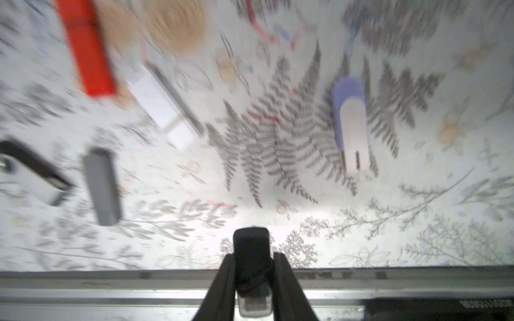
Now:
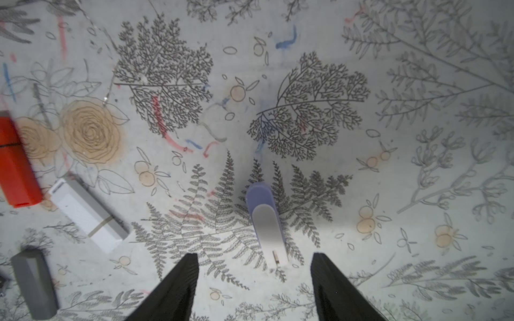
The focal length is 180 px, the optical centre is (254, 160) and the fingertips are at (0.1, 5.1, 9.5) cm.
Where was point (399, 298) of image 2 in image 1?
[468, 217]
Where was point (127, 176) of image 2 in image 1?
[207, 70]
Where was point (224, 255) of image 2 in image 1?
[297, 163]
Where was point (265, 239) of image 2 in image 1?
[351, 136]
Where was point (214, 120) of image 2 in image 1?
[306, 4]
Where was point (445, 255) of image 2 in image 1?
out of view
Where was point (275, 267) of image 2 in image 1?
[354, 172]
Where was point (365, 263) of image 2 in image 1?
[441, 177]
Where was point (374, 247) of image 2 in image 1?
[453, 160]
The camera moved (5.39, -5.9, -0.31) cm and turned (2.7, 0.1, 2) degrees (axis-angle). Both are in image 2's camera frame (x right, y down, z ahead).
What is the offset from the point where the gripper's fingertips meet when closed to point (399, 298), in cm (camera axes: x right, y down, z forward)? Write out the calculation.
In image 1: (468, 217)
Lens distortion: small
With the camera's turn undone = (468, 217) rotated by (-2.7, -0.1, -2) degrees = (473, 219)
Disparity in y = 219 - 298 = -79 px
Pixels from centre = 219 - 160 = 59 px
Depth = (focal length * move down - pixels from centre * move ahead) / disparity = (180 * (-5.9) - 59 * (-0.31)) / (-79) = (-1062 - (-18.29)) / (-79) = -1043.71 / (-79) = 13.2 cm
Right of the camera: about 10.6 cm
Down from the camera: about 9.5 cm
From the fingertips = (right, down, depth) - fingertips = (10.6, 9.5, 13.2) - (0.1, 5.1, 9.5) = (10.5, 4.4, 3.7) cm
Between the fingers? no
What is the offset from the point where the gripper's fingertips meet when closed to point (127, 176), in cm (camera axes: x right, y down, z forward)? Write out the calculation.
In image 1: (207, 70)
Lens distortion: small
With the camera's turn undone = (207, 70) rotated by (-2.7, -0.1, -2) degrees = (205, 82)
Disparity in y = 82 - 176 = -94 px
Pixels from centre = 82 - 160 = -78 px
Depth = (focal length * move down - pixels from centre * move ahead) / disparity = (180 * (-5.9) - (-78) * (-0.31)) / (-94) = (-1062 - 24.18) / (-94) = -1086.18 / (-94) = 11.6 cm
Right of the camera = (x - centre x) * depth / focal length = (127 - 254) * 11.6 / 180 = -8.2 cm
Down from the camera = (y - centre y) * depth / focal length = (176 - 160) * 11.6 / 180 = 1.0 cm
From the fingertips = (right, down, depth) - fingertips = (-8.2, 1.0, 11.6) - (0.1, 5.1, 9.5) = (-8.3, -4.1, 2.1) cm
Between the fingers? no
